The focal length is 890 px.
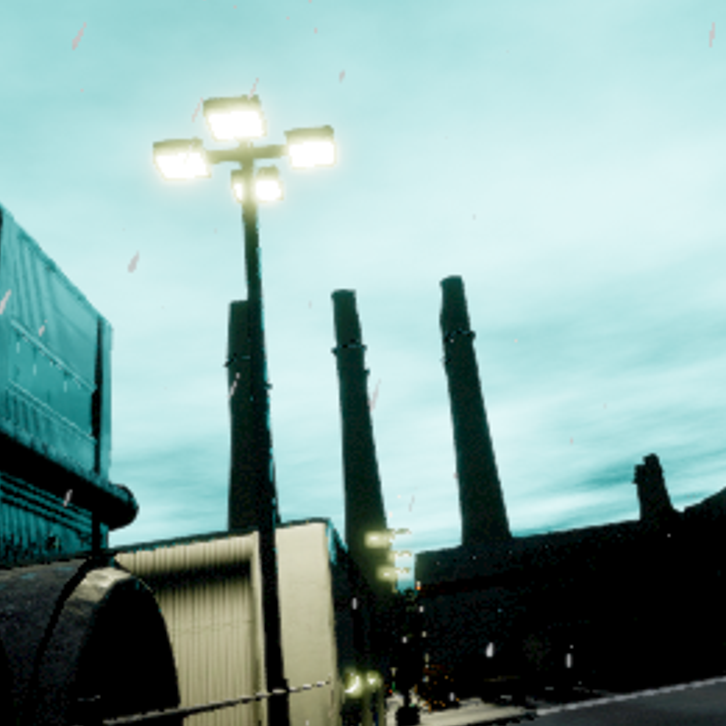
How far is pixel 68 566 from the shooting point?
13.6ft

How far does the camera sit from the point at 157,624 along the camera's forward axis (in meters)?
4.87

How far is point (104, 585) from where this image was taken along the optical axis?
13.6ft

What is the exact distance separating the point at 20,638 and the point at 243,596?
368 inches

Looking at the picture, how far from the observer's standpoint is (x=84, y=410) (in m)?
29.8

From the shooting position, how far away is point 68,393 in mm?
28453

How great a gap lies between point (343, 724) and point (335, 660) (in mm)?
855

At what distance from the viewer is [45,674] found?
3603 mm

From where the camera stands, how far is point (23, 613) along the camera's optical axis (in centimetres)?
379

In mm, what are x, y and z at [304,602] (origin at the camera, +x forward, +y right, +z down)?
(12477, -646, 3077)

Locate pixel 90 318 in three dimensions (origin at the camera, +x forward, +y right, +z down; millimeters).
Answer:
(30665, -8585, -1679)

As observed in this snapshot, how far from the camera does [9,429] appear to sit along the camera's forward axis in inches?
817

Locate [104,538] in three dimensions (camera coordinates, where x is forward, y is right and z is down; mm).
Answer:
(29648, -7613, 5136)

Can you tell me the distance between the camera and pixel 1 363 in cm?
2301
